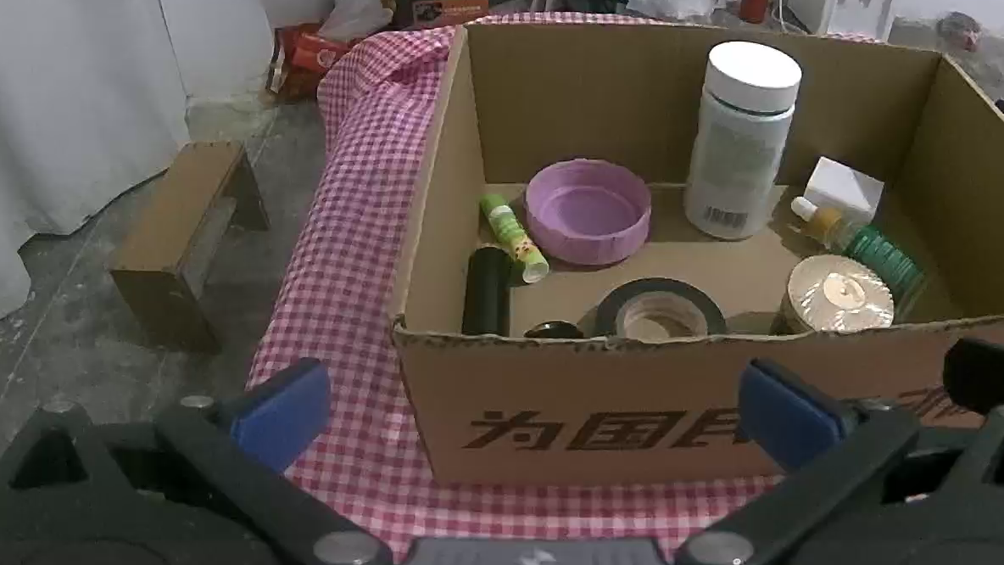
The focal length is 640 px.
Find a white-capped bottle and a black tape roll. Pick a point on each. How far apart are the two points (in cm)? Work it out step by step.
White-capped bottle: pixel (752, 83), depth ~ 30.5 cm
Black tape roll: pixel (649, 310), depth ~ 32.5 cm
Difference in the image plane ~ 12.7 cm
Depth difference = 32.5 - 30.5 = 2.0 cm
Total distance = sqrt(difference in the image plane**2 + depth difference**2) = sqrt(12.7**2 + 2.0**2) = 12.9 cm
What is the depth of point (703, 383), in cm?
19.7
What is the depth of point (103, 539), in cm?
4.9
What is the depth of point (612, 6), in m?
1.221
